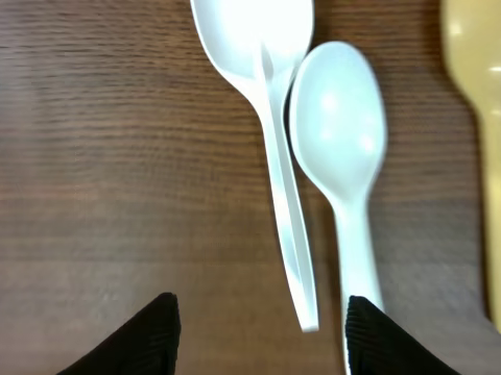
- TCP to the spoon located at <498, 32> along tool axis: 4.7 cm
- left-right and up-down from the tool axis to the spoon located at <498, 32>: Right by 7.5 cm, then up by 7.1 cm
